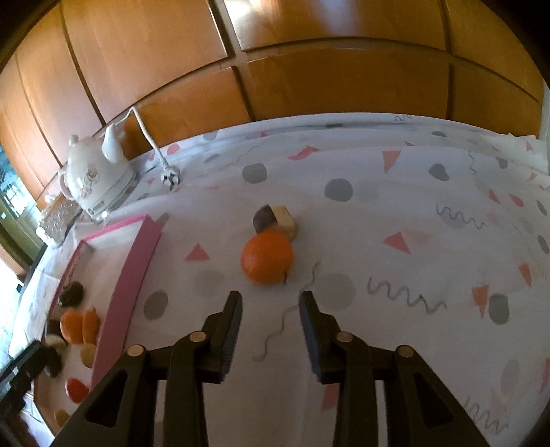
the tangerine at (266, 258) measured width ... 3.5 cm.
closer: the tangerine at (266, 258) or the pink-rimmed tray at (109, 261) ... The tangerine.
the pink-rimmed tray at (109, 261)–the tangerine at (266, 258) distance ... 23.3 cm.
